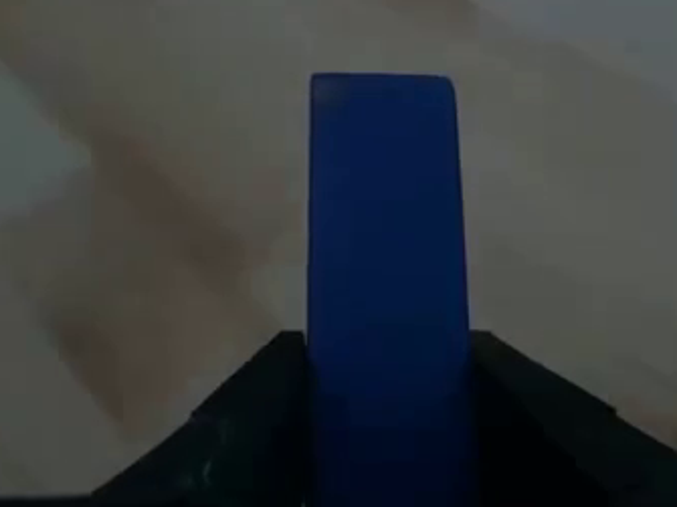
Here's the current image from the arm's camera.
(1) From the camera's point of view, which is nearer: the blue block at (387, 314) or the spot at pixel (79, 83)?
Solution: blue block at (387, 314)
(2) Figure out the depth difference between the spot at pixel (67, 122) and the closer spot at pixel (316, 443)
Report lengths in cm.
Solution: 14.4
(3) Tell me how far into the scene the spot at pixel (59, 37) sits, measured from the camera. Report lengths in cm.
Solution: 25.8
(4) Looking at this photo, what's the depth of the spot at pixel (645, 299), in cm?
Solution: 16.5
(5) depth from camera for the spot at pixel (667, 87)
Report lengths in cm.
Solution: 19.7
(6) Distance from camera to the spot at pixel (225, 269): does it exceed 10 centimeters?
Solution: Yes.
